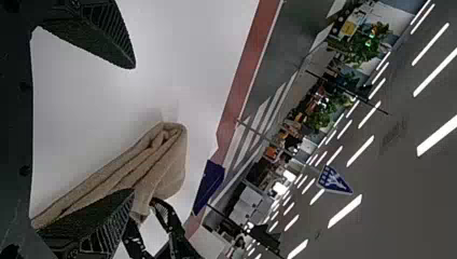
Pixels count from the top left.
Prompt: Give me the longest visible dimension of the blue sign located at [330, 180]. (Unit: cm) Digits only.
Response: 50

